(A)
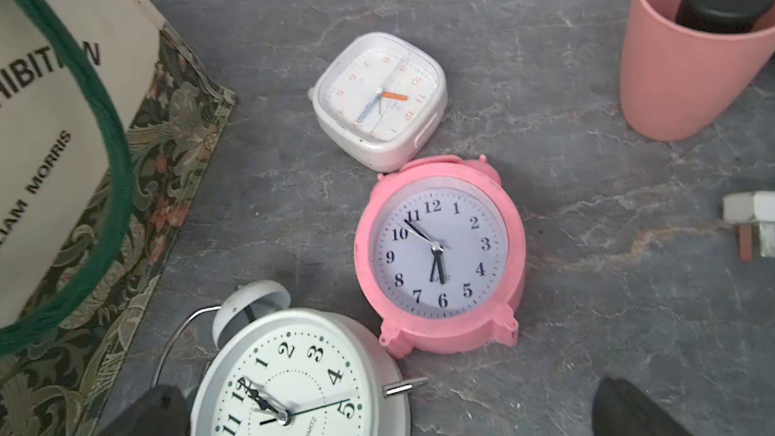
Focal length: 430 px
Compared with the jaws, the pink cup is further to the right in the image.
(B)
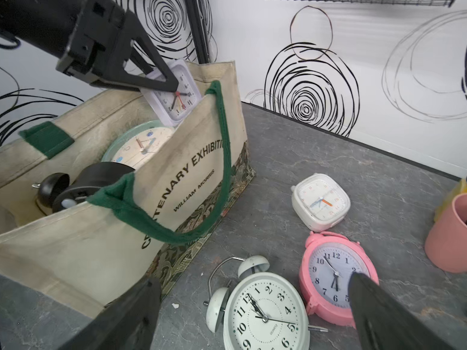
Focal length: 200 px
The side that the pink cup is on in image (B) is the right.
